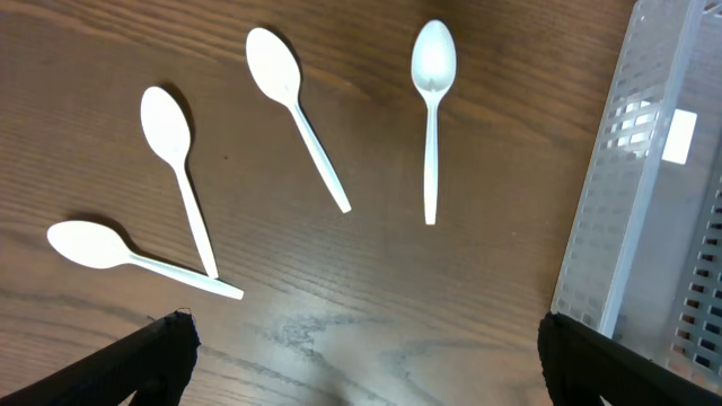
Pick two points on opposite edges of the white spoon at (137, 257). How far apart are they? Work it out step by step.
Real span ≈ 15.4 cm
Endpoints: (47, 232), (225, 283)
Span in the image = √((225 − 47)² + (283 − 232)²) = 185 px
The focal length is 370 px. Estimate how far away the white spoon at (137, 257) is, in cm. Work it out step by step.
Depth = focal length × real span ÷ span in the image = 370 × 15.4 ÷ 185 = 30.8 cm
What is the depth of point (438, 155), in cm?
31.6
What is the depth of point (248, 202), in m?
0.318
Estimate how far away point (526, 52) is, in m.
0.314
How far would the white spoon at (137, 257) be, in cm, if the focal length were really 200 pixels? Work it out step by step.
Depth = focal length × real span ÷ span in the image = 200 × 15.4 ÷ 185 = 16.6 cm
